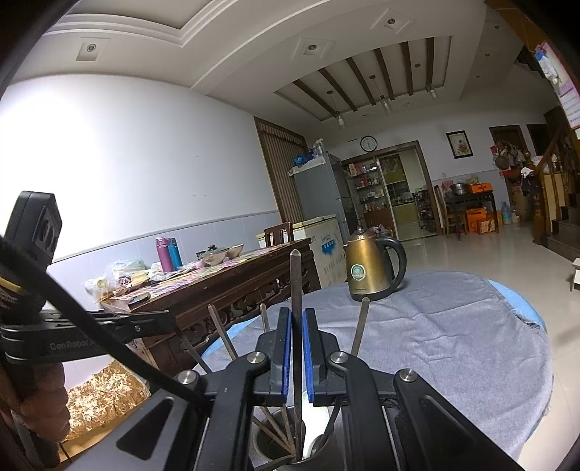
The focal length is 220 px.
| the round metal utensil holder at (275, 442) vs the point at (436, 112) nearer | The round metal utensil holder at (275, 442) |
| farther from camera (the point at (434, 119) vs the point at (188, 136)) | The point at (434, 119) |
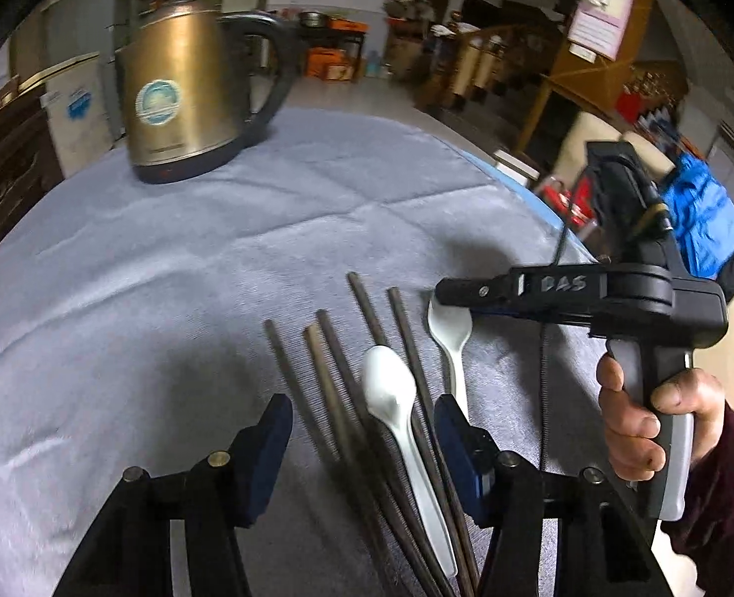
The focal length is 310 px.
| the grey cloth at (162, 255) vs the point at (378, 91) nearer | The grey cloth at (162, 255) |
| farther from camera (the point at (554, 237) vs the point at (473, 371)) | The point at (554, 237) |
